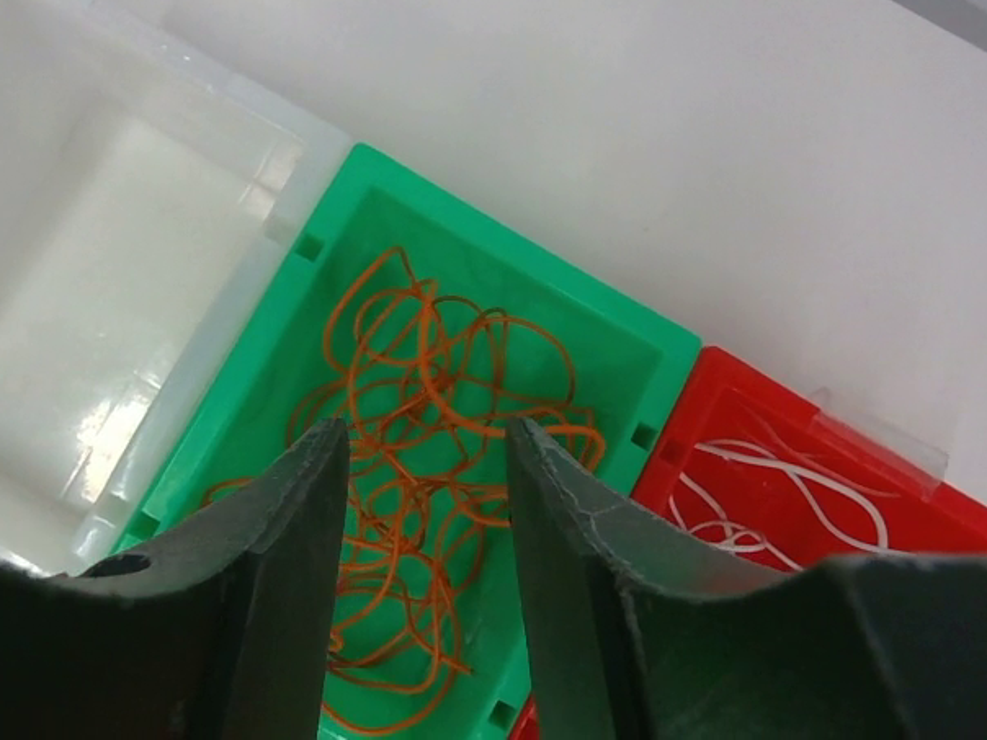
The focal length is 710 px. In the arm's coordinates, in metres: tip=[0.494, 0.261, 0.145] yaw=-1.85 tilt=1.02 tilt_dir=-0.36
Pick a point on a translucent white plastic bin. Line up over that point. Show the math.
Translucent white plastic bin: pixel (8, 275)
Where the gripper would land: (387, 433)
Gap right in the image ≈ -0.144 m
Gap up in the image ≈ 0.060 m
Image right, in the arm's axes = (cos(yaw), sin(yaw)) = (cos(-1.85), sin(-1.85)) = (-0.276, -0.961)
Image up, in the arm's axes = (-sin(yaw), cos(yaw)) = (0.961, -0.276)
Move = gap right × image right + gap up × image up = -0.144 × (-0.276, -0.961) + 0.060 × (0.961, -0.276) = (0.097, 0.122) m
New position = tip + move = (0.494, 0.261) + (0.097, 0.122) = (0.591, 0.383) m
Distance to move = √(0.097² + 0.122²) = 0.156 m
Lined up already (within 0.02 m)? 0.156 ≥ 0.02, so no
